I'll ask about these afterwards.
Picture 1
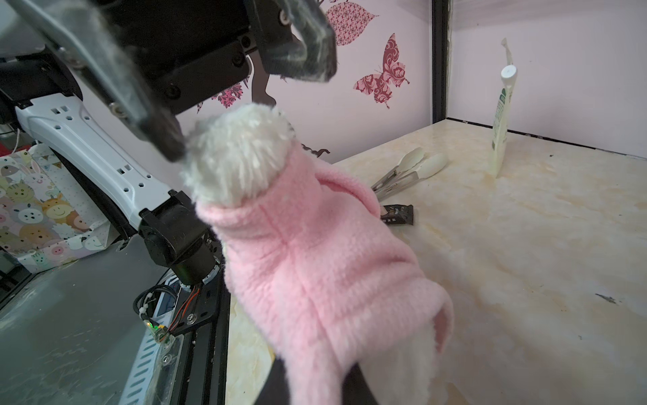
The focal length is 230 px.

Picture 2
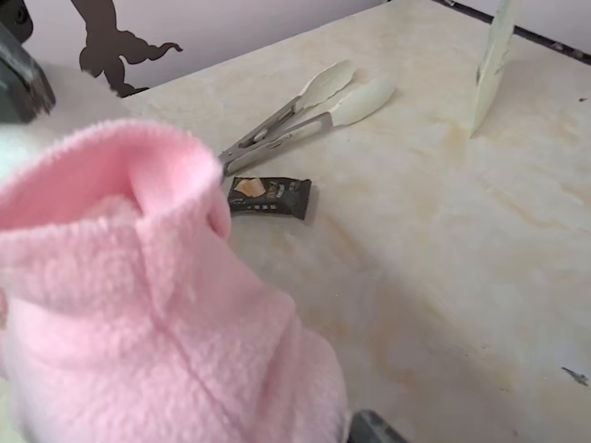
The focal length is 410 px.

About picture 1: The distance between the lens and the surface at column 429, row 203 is 16.7 in.
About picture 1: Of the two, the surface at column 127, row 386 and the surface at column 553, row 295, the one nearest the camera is the surface at column 553, row 295.
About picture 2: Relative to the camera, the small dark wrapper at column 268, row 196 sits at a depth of 16.8 in.
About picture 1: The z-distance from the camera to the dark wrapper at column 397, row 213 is 15.6 in.
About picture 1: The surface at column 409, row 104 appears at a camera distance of 29.5 in.
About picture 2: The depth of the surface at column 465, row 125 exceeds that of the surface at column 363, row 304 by 5.8 in.
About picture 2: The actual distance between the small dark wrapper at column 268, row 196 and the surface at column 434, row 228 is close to 5.8 in.
